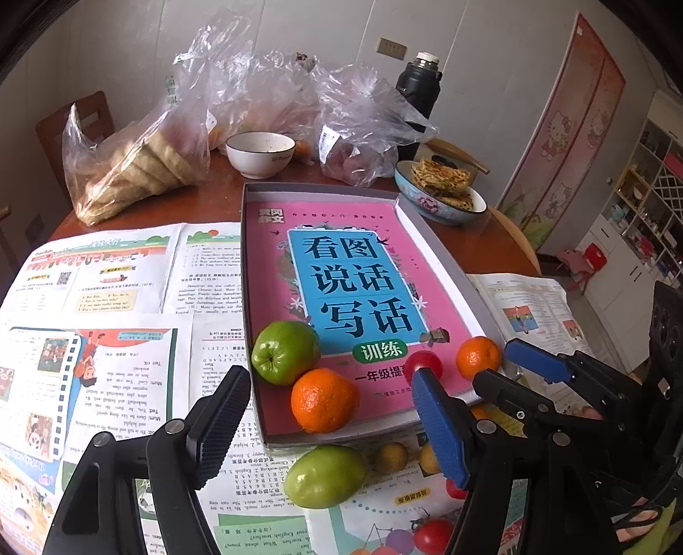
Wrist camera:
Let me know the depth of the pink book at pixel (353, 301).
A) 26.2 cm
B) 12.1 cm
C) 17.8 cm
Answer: A
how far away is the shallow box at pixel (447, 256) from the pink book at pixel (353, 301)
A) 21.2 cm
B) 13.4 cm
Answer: B
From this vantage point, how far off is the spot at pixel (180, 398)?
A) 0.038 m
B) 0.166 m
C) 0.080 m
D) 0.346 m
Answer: B
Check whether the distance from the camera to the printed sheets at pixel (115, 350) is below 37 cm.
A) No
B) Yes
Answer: B
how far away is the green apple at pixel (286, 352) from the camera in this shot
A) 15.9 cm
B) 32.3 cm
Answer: A
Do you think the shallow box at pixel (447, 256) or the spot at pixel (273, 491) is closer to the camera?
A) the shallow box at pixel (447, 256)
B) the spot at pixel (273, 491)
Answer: B
